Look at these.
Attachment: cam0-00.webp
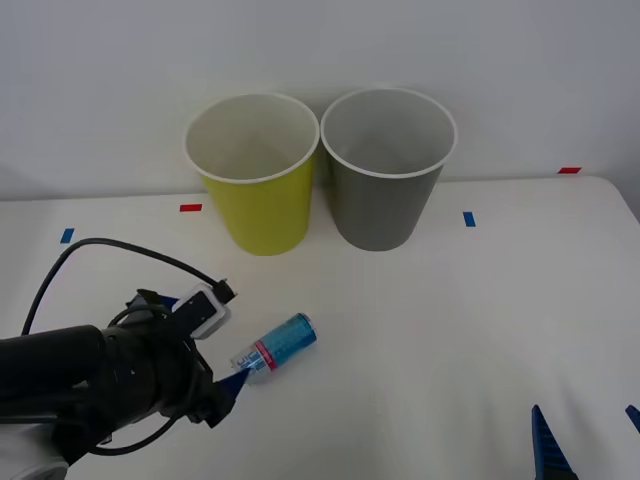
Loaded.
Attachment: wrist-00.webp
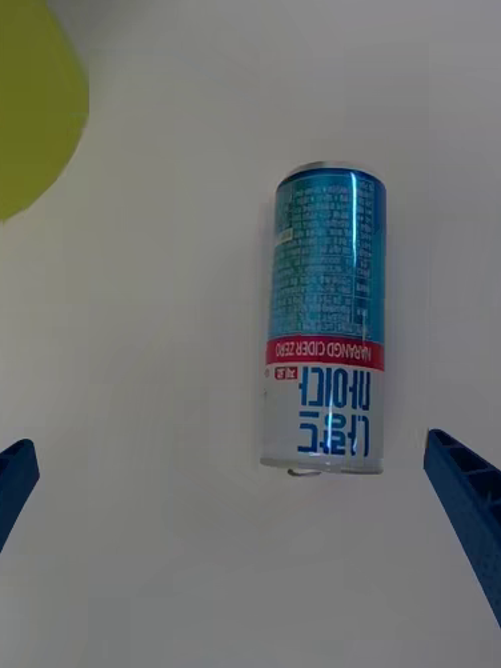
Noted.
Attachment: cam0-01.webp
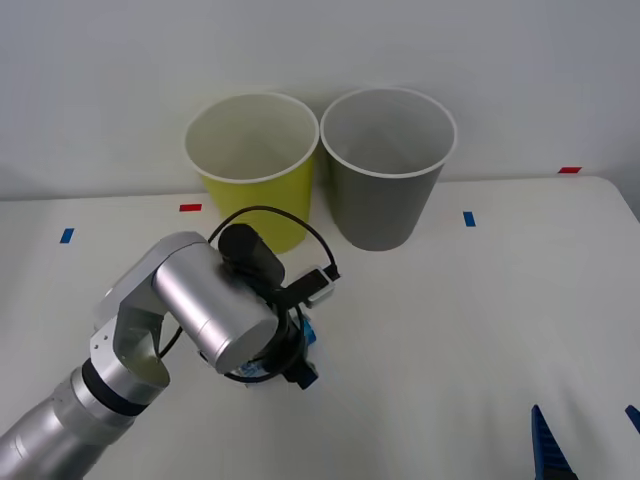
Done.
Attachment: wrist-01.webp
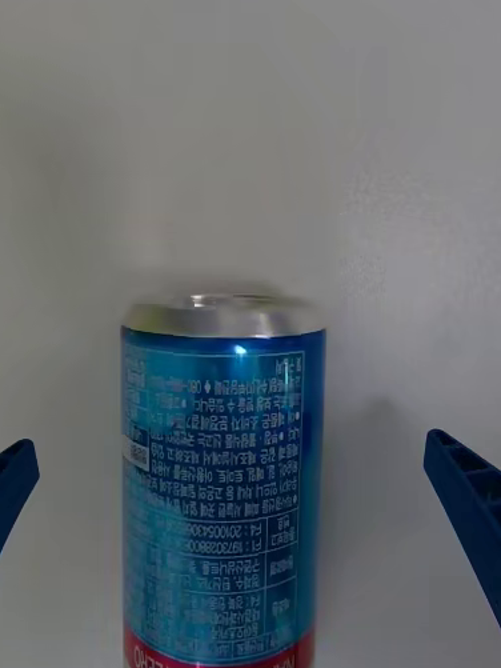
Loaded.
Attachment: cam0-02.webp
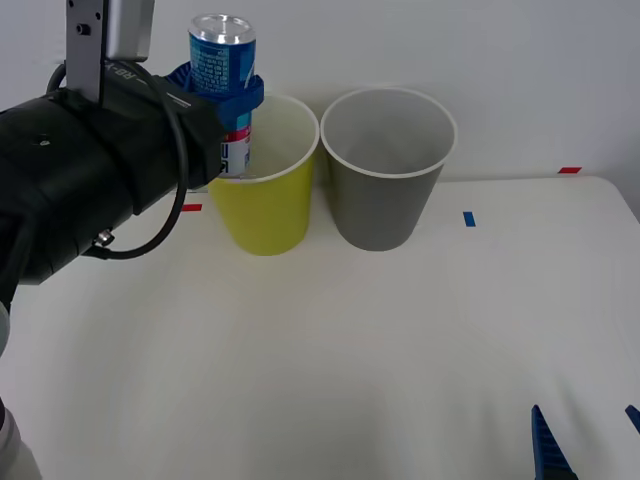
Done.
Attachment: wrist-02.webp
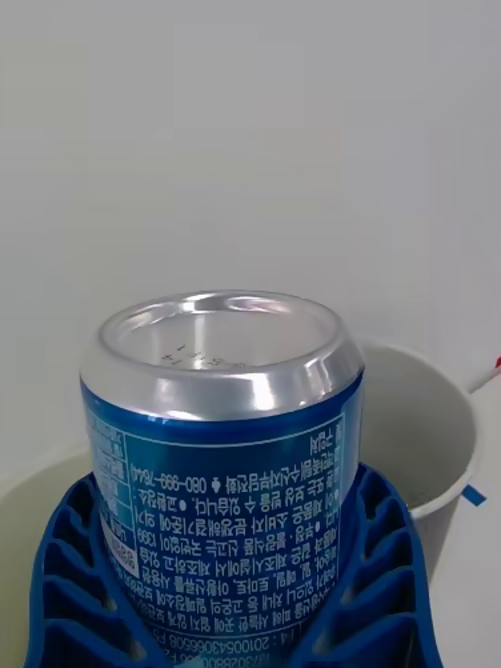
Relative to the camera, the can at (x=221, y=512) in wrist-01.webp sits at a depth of 11.7 cm.
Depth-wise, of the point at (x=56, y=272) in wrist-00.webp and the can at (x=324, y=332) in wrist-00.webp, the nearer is the can at (x=324, y=332) in wrist-00.webp.
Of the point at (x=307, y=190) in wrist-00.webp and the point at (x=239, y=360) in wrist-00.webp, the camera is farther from the point at (x=239, y=360) in wrist-00.webp.
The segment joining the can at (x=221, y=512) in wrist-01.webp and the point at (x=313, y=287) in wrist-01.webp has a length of 7.1 cm.
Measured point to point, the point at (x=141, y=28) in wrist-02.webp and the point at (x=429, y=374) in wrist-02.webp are 34.8 cm apart.
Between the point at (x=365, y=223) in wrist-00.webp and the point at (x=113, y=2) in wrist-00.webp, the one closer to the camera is the point at (x=365, y=223) in wrist-00.webp.
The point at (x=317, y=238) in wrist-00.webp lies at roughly 22.3 cm from the camera.
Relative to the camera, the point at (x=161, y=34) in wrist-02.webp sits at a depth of 32.1 cm.
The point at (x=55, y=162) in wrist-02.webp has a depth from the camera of 31.6 cm.
